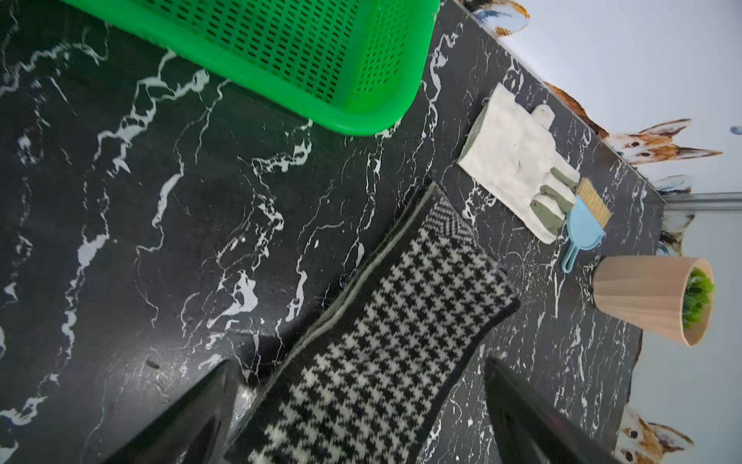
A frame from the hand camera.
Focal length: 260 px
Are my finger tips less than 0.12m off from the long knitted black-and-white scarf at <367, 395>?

no

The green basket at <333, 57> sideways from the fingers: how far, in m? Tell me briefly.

0.032m left or so.

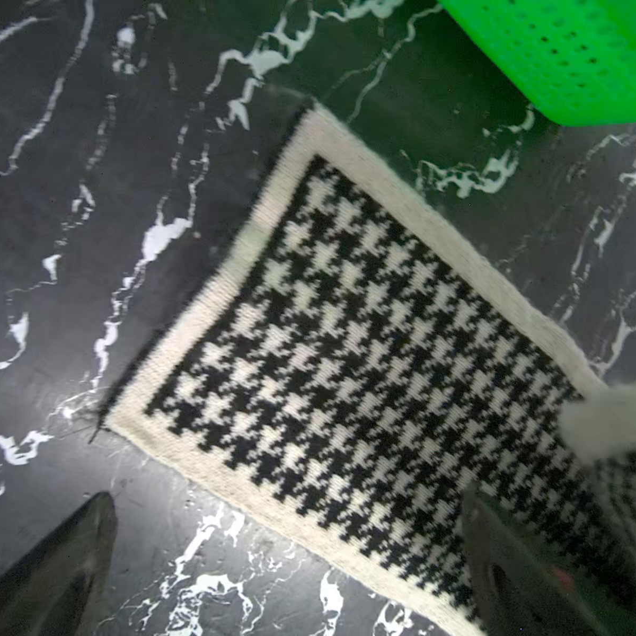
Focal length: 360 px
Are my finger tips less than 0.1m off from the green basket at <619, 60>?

no

